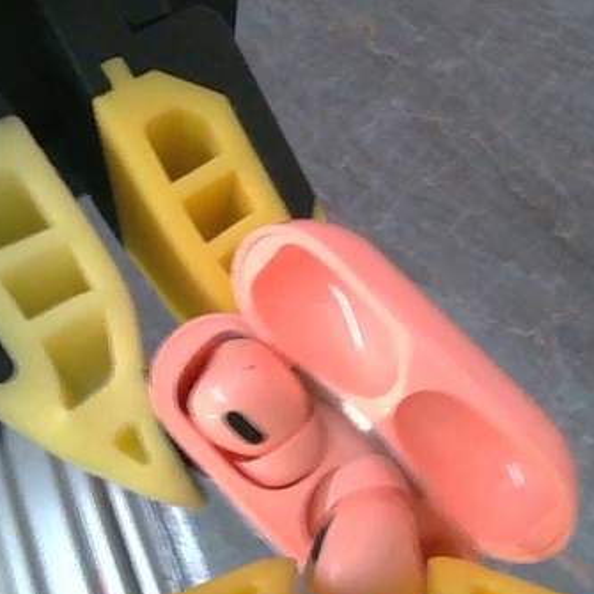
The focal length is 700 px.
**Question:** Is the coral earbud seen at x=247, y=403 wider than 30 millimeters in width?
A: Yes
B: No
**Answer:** B

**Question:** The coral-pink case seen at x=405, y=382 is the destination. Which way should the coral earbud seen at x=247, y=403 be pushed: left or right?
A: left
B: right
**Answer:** B

